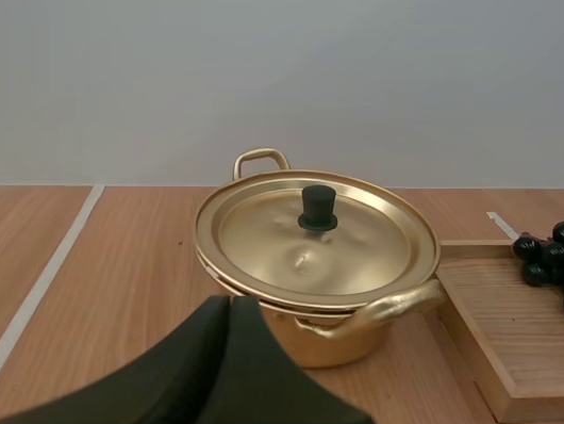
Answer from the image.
Q: Does pixel column 425, row 276 appear closer to the camera than pixel column 198, row 113 in this picture?
(A) No
(B) Yes
A: (B) Yes
Q: In this picture, how far from the camera is pixel column 440, row 49?
(A) 34.7 in
(B) 17.1 in
A: (B) 17.1 in
Q: Not the pixel distance, the real one: how far is pixel column 425, row 276 from pixel column 436, row 144?
(A) 20.2 in
(B) 6.3 in
(C) 11.2 in
(D) 36.3 in
A: (C) 11.2 in
Q: Check whether pixel column 57, row 142 lies at a greater depth than pixel column 534, row 418.
(A) Yes
(B) No
A: (A) Yes
Q: Measure the straight-line distance from pixel column 198, row 113 to pixel column 57, row 142.
(A) 10.0 in
(B) 3.9 in
(C) 6.3 in
(D) 16.0 in
A: (C) 6.3 in
